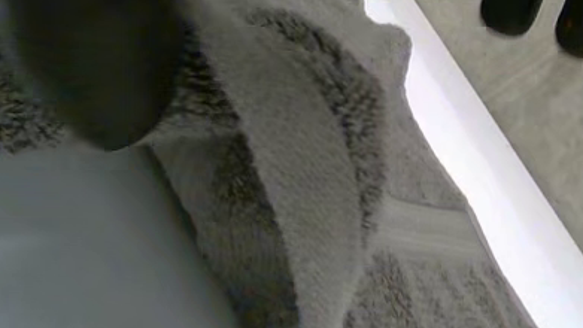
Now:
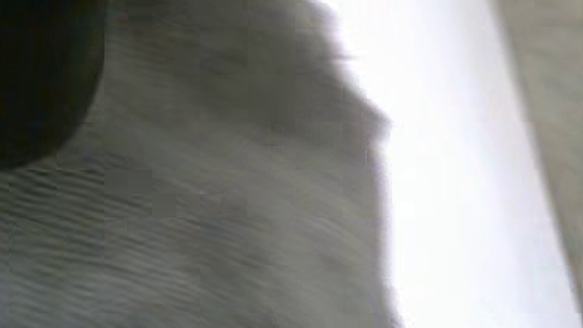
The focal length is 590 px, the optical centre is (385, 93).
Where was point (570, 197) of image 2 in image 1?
[487, 76]
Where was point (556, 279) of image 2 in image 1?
[492, 133]
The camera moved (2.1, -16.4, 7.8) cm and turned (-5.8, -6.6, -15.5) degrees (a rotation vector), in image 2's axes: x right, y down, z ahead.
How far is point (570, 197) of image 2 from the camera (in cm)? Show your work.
Match in image 1: (487, 76)
Lens distortion: small
With the camera's turn undone = (487, 76) rotated by (5.8, 6.6, 15.5) degrees = (568, 54)
Disparity in y = 54 − 197 = -143 px
Pixels from centre = 54 − 93 = -39 px
Depth = (focal length × move down − pixels from centre × move ahead) ÷ disparity = (590 × (-16.4) − (-39) × 7.8) ÷ (-143) = (-9676 − (-304.2)) ÷ (-143) = -9371.8 ÷ (-143) = 65.5 cm
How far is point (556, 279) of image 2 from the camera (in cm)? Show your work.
Match in image 1: (492, 133)
Lens distortion: small
With the camera's turn undone = (492, 133) rotated by (5.8, 6.6, 15.5) degrees = (556, 111)
Disparity in y = 111 − 279 = -168 px
Pixels from centre = 111 − 93 = 18 px
Depth = (focal length × move down − pixels from centre × move ahead) ÷ disparity = (590 × (-16.4) − 18 × 7.8) ÷ (-168) = (-9676 − 140.4) ÷ (-168) = -9816.4 ÷ (-168) = 58.4 cm
